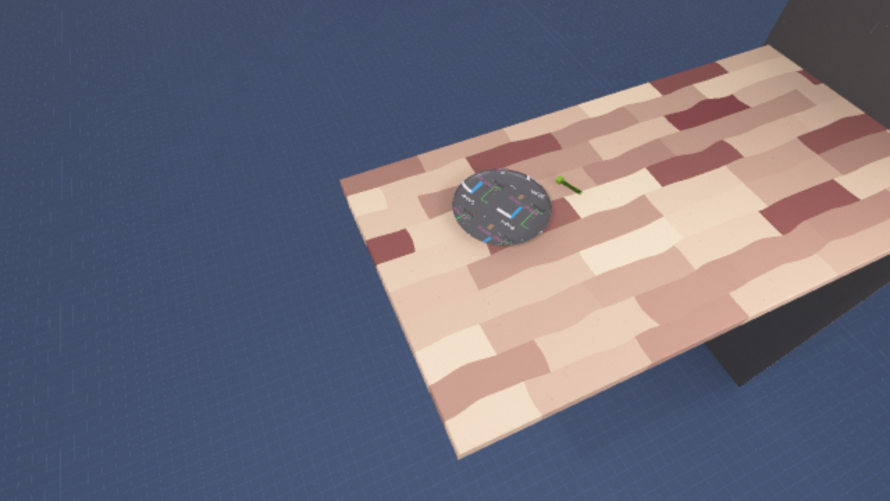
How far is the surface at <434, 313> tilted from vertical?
90°.
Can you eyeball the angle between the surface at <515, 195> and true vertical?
90°.
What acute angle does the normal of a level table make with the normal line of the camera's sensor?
35°.
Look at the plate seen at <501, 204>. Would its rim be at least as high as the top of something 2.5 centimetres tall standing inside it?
No.
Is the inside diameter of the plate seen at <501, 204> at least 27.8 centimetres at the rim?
No.
